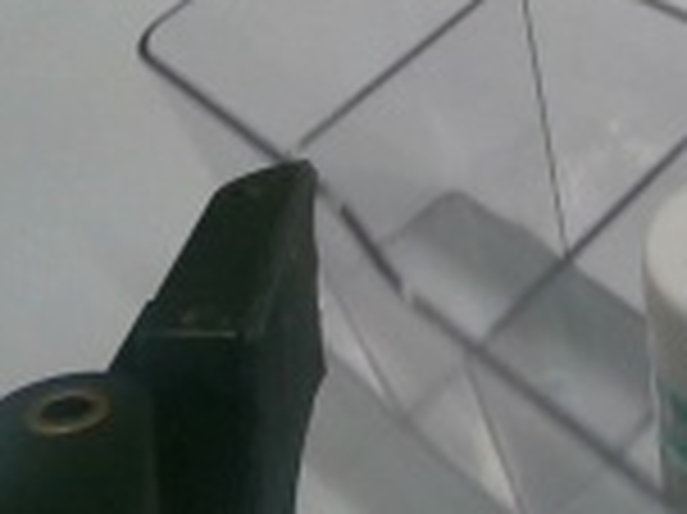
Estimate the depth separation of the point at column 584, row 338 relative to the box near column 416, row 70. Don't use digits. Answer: fifty-eight millimetres
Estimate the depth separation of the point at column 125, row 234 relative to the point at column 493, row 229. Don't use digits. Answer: fifty-five millimetres
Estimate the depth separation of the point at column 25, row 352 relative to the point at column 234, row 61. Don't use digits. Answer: seventy-nine millimetres
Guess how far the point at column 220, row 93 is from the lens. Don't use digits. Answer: two hundred two millimetres
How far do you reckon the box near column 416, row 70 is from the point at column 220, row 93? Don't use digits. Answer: forty-six millimetres
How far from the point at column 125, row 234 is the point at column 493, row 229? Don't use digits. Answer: one hundred fourteen millimetres
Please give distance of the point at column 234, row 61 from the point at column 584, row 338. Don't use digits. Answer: one hundred four millimetres
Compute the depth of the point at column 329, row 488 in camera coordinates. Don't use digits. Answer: two hundred thirty-two millimetres
